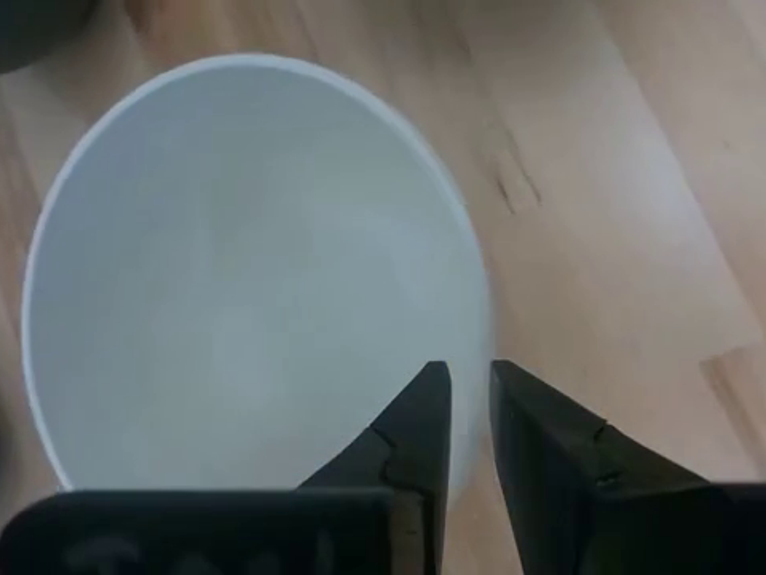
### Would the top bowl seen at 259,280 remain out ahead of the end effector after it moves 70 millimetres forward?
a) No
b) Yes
b

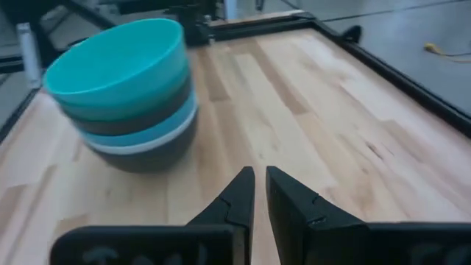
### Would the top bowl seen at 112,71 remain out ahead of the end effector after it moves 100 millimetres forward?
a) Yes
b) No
a

